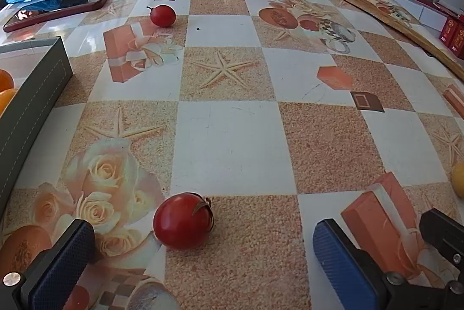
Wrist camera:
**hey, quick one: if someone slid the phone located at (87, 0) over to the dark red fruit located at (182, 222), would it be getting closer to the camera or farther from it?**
Closer

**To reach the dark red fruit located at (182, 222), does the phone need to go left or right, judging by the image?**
Right

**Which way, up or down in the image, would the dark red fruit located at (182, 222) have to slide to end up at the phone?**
Up

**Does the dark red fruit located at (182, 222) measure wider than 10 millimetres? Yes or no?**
Yes

